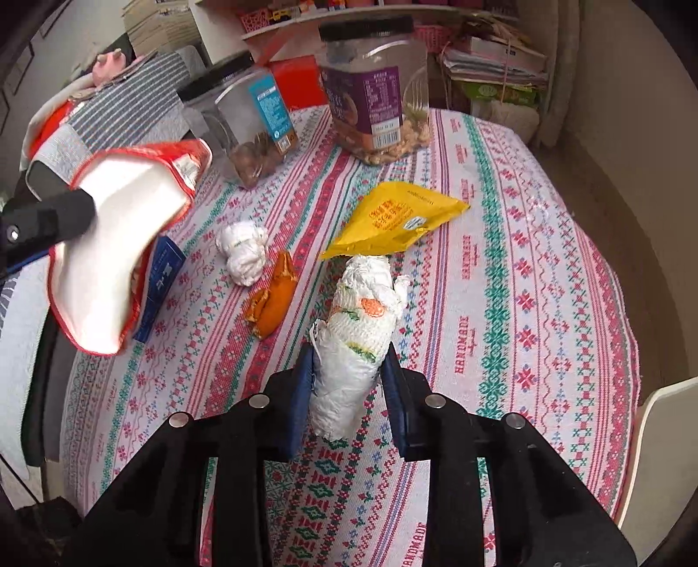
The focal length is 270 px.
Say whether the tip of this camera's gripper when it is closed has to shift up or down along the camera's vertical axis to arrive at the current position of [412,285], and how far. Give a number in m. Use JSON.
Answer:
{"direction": "up", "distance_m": 0.036}

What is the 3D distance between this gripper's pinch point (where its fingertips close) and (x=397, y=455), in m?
0.07

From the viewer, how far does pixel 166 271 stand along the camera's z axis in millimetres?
233

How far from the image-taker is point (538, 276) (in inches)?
6.91

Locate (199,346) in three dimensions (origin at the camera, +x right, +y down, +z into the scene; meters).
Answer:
(-0.127, 0.052, 0.198)

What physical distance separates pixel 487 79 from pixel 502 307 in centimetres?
73.3

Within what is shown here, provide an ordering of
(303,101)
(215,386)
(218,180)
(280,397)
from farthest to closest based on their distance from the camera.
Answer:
(303,101) > (218,180) > (215,386) > (280,397)

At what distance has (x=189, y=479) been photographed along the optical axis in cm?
4.8

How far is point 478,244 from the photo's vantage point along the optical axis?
20.0 centimetres

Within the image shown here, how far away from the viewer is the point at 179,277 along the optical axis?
246 mm

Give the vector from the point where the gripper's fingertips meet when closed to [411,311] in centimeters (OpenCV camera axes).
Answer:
(4.3, -1.8, 5.7)

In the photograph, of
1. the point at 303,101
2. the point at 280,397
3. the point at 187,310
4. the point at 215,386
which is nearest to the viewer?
the point at 280,397

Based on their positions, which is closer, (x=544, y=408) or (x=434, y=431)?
(x=434, y=431)

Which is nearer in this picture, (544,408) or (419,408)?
(419,408)

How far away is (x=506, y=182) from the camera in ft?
0.73

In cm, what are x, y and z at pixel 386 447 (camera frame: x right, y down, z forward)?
(2.3, 9.9, 14.2)

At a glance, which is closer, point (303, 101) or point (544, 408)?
point (544, 408)

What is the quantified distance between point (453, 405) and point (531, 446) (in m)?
0.03

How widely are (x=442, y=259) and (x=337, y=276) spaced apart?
0.276 ft

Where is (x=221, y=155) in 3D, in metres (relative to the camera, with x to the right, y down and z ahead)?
(-0.155, -0.157, 0.274)

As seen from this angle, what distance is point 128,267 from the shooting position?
7.9 cm

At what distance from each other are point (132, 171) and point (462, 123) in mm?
370

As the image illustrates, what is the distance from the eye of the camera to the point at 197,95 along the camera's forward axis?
0.19 m

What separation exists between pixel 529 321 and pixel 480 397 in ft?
0.22

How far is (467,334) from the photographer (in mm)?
169

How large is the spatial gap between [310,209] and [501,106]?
0.70m

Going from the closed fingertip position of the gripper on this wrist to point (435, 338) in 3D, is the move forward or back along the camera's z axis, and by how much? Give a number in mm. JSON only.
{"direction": "forward", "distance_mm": 43}
